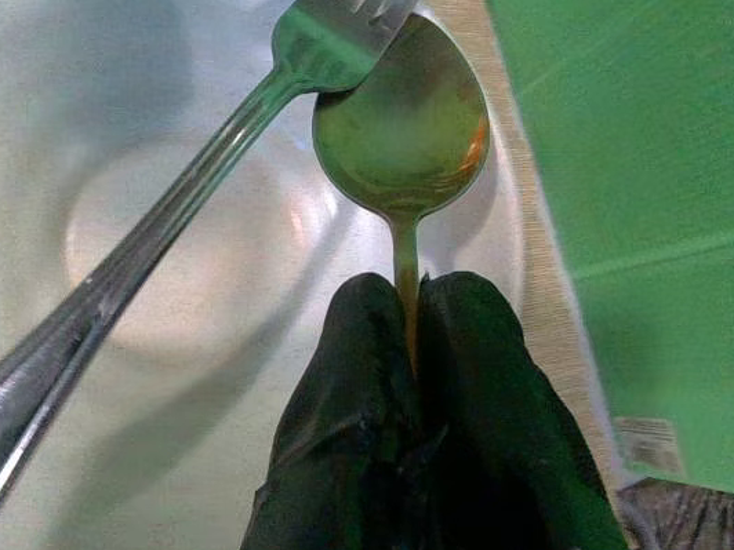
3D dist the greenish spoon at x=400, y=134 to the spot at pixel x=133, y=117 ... 0.079m
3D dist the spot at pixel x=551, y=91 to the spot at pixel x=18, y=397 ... 0.195m
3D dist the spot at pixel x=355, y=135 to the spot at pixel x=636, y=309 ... 0.128m
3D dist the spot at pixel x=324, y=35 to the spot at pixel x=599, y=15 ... 0.106m
